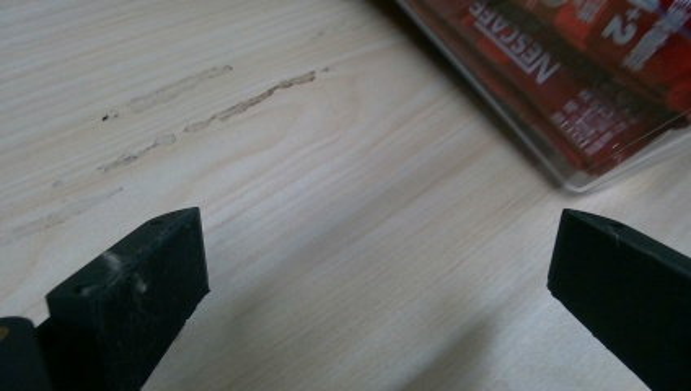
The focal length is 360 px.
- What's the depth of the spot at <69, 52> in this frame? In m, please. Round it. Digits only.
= 0.16
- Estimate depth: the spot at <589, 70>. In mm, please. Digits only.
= 107
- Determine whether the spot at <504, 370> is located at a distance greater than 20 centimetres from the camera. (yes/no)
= No
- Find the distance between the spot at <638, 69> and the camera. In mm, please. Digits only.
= 96
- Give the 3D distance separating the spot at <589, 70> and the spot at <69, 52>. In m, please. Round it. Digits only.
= 0.21
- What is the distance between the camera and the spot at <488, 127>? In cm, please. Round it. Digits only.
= 15
